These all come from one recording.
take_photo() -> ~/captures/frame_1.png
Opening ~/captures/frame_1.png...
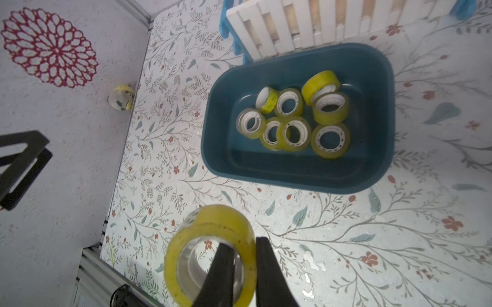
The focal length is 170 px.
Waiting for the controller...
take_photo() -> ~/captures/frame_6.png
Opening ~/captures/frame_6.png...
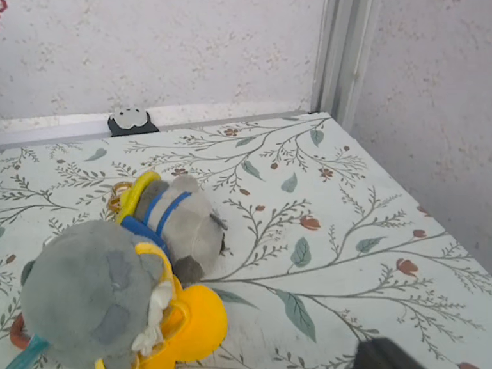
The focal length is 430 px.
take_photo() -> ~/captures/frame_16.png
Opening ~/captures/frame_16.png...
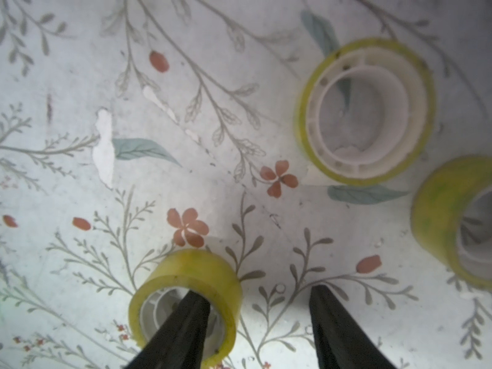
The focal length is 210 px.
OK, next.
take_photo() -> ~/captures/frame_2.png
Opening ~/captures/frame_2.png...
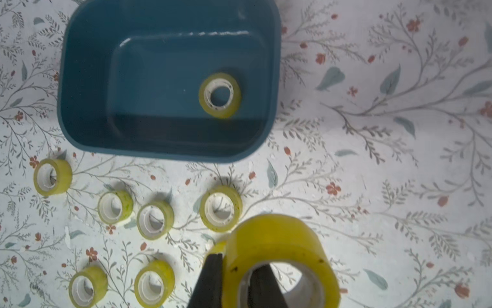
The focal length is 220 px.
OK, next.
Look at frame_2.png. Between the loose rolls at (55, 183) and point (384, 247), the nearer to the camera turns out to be point (384, 247).
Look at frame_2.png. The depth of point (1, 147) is 33.3 cm.
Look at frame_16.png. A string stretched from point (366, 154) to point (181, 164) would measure 7.5 cm.
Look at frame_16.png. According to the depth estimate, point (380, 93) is 7.3 cm from the camera.
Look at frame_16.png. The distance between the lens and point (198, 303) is 8.6 cm.
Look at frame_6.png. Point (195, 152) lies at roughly 45.5 cm from the camera.
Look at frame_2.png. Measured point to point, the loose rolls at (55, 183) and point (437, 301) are 47.1 cm apart.
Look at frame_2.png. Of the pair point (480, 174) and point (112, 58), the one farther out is point (112, 58).
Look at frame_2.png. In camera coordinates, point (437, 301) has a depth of 23.1 cm.
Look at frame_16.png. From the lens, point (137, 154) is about 9.2 cm away.
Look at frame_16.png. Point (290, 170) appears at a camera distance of 8.5 cm.
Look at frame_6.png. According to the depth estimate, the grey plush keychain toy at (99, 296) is 22.5 cm from the camera.
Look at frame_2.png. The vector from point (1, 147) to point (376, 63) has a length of 55.7 cm.
